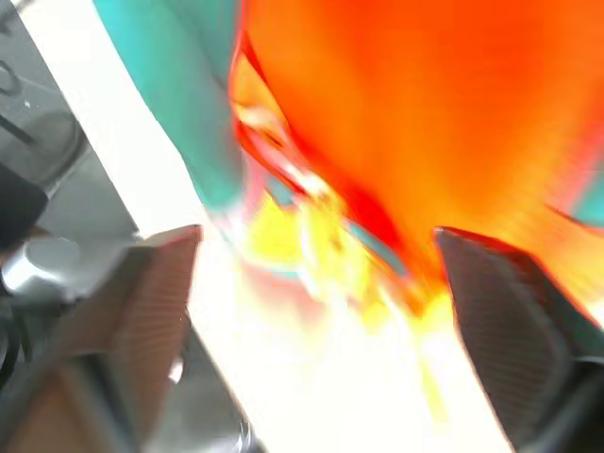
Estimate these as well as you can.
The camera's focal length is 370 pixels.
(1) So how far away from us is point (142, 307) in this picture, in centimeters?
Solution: roughly 6.7 cm
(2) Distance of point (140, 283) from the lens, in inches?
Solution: roughly 2.7 in
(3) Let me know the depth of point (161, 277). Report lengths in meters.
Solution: roughly 0.075 m
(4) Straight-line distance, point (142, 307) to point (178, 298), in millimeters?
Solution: roughly 20 mm
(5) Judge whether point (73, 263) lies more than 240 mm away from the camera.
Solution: yes
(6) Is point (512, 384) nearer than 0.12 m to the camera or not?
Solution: yes
